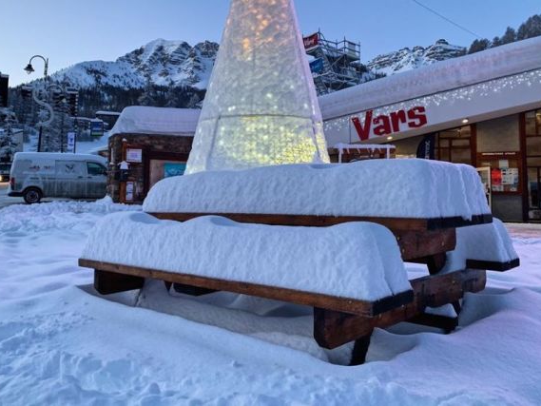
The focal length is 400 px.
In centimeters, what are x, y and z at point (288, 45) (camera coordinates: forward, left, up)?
(384, -17, 150)

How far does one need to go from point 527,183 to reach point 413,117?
14.9 feet

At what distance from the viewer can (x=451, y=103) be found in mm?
13059

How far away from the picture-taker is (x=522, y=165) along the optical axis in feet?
45.2

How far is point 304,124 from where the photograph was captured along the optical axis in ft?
12.5

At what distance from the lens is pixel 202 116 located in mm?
4082

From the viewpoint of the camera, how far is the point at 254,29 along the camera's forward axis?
383 cm

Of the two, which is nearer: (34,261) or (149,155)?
(34,261)

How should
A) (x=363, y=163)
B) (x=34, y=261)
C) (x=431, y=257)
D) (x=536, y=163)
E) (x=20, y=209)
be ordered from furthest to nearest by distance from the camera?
(x=536, y=163), (x=20, y=209), (x=34, y=261), (x=431, y=257), (x=363, y=163)

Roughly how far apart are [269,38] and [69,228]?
5229 millimetres

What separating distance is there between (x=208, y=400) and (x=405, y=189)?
1245mm

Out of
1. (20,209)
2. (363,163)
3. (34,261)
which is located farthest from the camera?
(20,209)

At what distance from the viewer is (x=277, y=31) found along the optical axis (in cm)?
384

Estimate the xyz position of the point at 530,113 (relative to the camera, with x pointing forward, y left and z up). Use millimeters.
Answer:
(13753, -8743, 3013)

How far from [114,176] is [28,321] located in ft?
46.3

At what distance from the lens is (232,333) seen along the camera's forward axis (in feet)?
6.97

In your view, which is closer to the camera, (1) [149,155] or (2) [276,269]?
(2) [276,269]

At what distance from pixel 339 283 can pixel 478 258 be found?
1.50 m

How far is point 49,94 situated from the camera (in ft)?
83.7

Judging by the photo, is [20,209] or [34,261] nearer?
[34,261]

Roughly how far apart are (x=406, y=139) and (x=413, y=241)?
14154mm

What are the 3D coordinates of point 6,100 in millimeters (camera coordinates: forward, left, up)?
(77465, 51371, 19957)

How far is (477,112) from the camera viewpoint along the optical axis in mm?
12775
